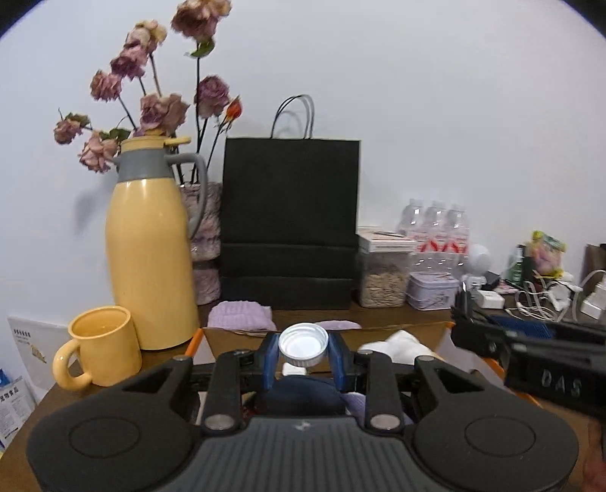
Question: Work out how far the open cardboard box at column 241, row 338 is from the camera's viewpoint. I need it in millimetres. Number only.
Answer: 326

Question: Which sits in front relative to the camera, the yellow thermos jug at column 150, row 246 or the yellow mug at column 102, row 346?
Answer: yellow mug

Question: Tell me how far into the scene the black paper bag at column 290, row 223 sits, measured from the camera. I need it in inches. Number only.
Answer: 20.2

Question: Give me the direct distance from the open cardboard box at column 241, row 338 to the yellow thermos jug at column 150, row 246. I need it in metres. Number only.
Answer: 0.178

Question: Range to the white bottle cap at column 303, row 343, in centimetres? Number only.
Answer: 14.2

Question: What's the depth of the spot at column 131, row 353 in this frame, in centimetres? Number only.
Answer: 30.9

